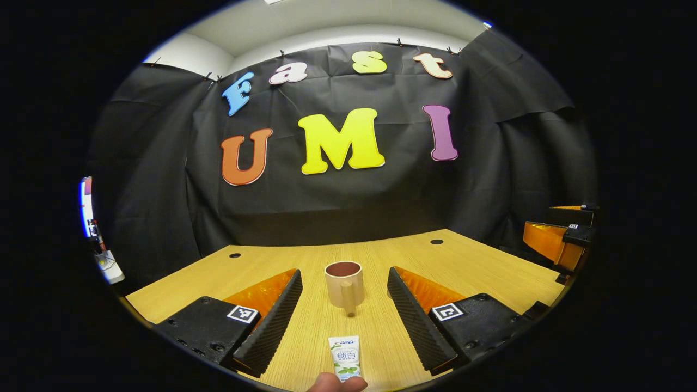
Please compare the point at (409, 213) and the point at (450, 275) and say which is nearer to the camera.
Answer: point at (450, 275)
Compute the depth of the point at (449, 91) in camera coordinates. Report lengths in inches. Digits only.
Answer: 24.9
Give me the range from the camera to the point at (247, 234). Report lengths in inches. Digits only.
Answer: 27.9
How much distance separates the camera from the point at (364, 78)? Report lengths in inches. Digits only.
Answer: 27.5
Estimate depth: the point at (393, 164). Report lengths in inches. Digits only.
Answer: 26.5
